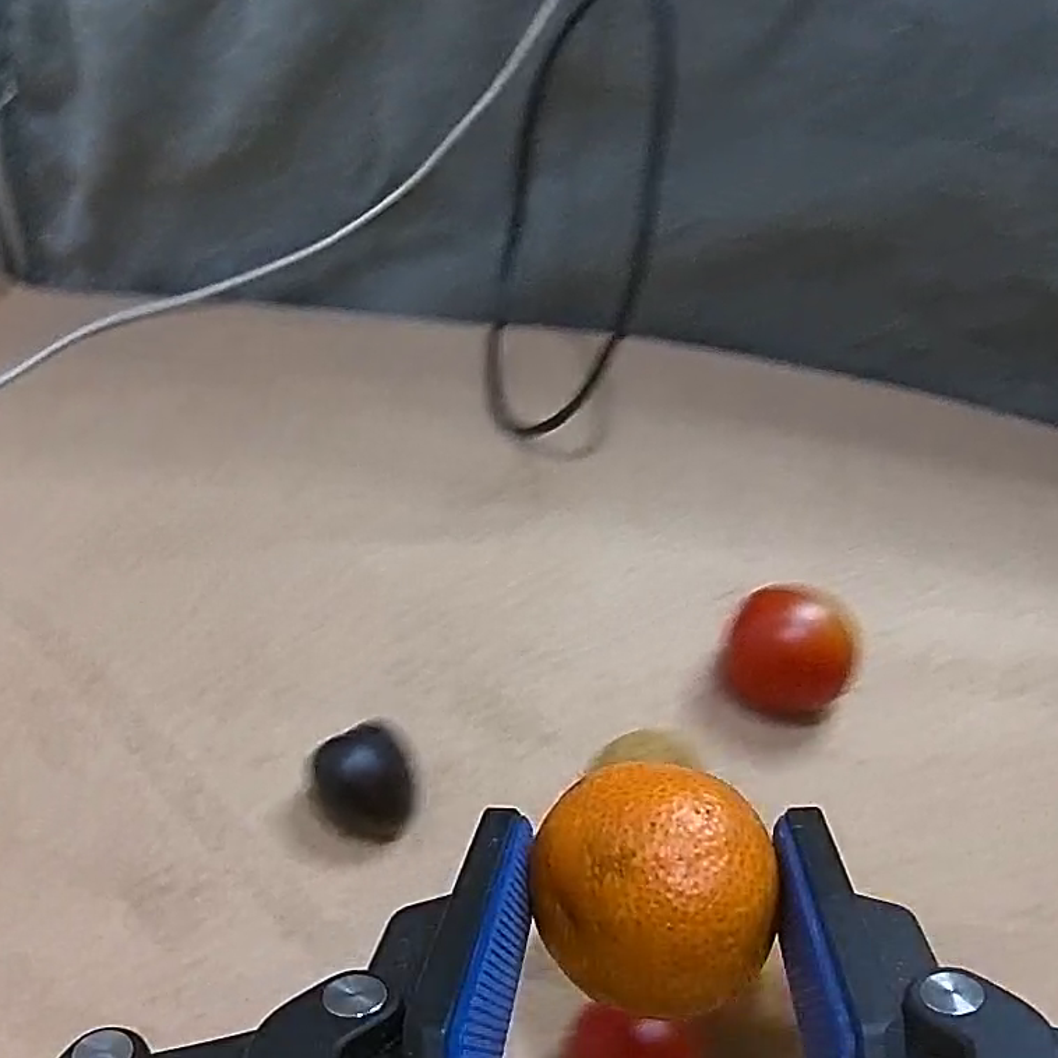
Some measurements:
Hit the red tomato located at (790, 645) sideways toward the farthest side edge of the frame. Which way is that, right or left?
left

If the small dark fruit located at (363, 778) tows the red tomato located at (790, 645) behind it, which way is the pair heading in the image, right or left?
left

